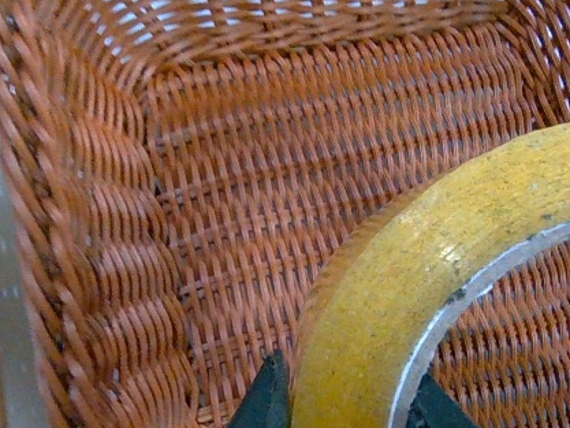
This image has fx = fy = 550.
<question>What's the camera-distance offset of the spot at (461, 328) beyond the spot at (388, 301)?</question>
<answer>Approximately 13.8 cm</answer>
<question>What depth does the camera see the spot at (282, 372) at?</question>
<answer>Approximately 8.9 cm</answer>
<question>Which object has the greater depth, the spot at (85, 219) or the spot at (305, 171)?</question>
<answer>The spot at (305, 171)</answer>
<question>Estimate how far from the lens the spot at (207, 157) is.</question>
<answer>Approximately 21.7 cm</answer>
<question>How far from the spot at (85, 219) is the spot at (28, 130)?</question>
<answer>Approximately 2.9 cm</answer>
